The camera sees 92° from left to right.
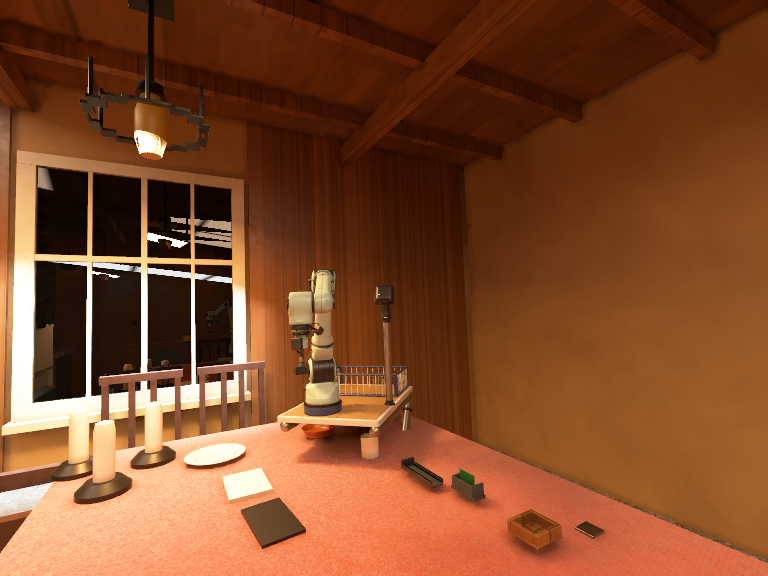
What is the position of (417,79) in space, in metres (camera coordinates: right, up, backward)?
(0.204, 1.270, -2.268)

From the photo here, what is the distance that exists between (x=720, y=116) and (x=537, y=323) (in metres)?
1.843

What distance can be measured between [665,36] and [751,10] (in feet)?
1.601

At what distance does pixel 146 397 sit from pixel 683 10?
13.052ft

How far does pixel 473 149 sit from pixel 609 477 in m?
2.919

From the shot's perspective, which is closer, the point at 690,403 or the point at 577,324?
the point at 690,403

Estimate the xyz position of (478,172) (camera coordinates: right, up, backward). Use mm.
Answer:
(1003, 1226, -3954)

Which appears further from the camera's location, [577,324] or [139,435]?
[577,324]

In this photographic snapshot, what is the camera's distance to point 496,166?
373.2cm

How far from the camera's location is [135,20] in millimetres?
1957

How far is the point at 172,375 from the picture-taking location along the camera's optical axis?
251.3 centimetres

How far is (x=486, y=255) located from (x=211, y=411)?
113.03 inches

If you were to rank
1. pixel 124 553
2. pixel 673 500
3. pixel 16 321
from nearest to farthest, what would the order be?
pixel 124 553 < pixel 16 321 < pixel 673 500

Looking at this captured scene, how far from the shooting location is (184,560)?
1002 millimetres

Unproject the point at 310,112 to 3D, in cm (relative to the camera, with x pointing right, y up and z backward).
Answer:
(-53.6, 127.9, -271.5)

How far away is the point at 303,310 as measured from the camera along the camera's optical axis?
46.62 inches

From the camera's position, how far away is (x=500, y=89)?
2502 millimetres

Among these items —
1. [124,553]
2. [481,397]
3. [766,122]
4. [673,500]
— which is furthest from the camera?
[481,397]

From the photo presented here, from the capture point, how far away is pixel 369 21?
2.024 meters

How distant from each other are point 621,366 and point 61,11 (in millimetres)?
3964

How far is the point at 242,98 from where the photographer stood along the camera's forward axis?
249.0 centimetres

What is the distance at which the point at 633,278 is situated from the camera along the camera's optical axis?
2618 millimetres
